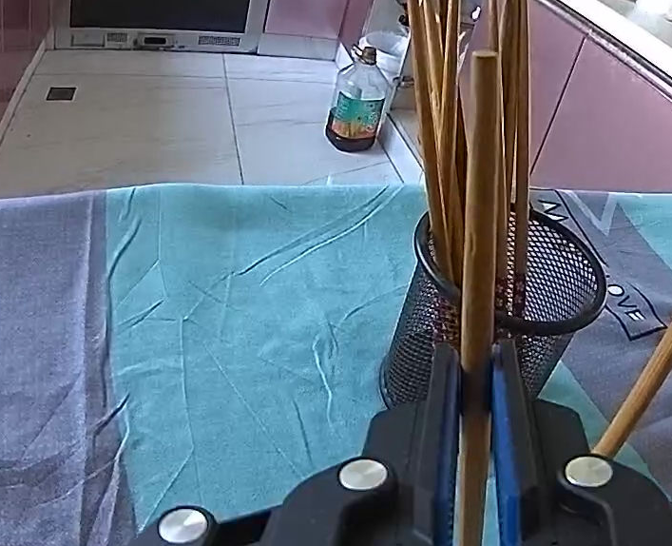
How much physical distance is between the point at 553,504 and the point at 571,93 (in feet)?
3.440

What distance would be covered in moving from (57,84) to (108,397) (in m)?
2.029

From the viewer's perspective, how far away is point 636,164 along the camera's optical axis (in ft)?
2.733

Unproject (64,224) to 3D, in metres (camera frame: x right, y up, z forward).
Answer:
(-0.162, 0.024, 0.318)

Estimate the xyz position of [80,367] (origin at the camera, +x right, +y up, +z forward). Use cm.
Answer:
(-12.5, -4.7, 26.1)

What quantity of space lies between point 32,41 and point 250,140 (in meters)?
0.987

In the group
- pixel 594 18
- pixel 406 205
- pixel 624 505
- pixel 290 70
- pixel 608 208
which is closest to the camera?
pixel 624 505

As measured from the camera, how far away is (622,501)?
6.7 cm

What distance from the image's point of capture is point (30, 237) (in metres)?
0.307

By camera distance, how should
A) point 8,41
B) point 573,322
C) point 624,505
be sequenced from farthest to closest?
1. point 8,41
2. point 573,322
3. point 624,505

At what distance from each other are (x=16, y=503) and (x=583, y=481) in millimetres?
226

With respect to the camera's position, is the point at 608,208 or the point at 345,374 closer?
the point at 345,374

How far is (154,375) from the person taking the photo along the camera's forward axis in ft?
0.884

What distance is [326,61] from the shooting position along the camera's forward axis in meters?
2.408

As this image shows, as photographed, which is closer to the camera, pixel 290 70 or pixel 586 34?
pixel 586 34

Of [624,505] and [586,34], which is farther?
[586,34]

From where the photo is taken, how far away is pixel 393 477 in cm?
8.0

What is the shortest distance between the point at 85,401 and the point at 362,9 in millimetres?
2248

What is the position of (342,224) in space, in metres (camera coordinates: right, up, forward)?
(0.004, 0.031, 0.377)

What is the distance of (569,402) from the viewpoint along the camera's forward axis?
11.66 inches

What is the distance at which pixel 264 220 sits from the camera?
364 mm

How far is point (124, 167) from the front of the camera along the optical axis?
161.3cm

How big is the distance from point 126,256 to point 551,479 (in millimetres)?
286
